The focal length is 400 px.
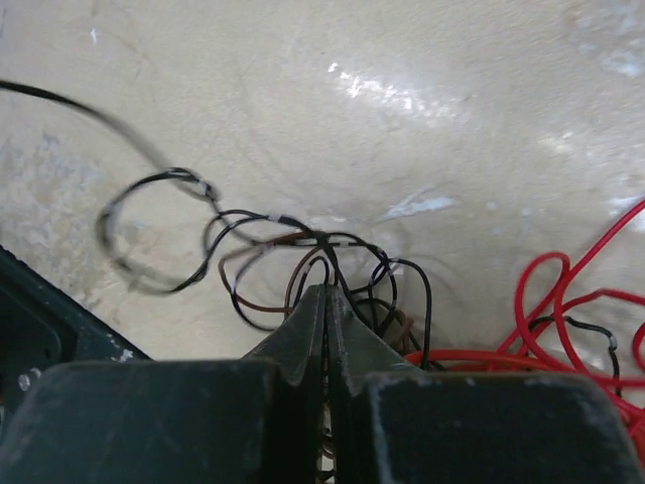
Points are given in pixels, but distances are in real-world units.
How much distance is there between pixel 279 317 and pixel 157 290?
7.2 cm

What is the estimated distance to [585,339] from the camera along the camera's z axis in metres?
0.117

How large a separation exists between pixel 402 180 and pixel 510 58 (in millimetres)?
49

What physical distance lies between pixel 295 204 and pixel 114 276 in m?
0.118

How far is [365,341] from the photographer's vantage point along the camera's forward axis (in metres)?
0.092

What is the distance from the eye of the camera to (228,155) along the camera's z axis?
0.561 feet

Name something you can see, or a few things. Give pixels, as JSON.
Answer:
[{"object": "red cable", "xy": [544, 292]}]

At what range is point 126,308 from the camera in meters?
0.207

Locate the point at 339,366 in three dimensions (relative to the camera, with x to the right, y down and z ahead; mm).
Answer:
(2, 23, 76)

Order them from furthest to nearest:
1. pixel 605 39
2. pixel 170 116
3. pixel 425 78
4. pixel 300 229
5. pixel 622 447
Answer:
pixel 170 116 > pixel 300 229 > pixel 425 78 > pixel 605 39 > pixel 622 447

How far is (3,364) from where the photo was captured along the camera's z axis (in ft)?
0.797

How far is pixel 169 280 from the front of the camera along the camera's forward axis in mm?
191

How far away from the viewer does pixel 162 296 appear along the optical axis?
194 millimetres

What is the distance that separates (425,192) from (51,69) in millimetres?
225

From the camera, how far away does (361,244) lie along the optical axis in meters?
0.146

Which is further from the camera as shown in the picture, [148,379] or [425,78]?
[425,78]

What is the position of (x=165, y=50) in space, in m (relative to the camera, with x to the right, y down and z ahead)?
(-0.077, -0.092, 0.183)

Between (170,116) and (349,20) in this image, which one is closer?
(349,20)
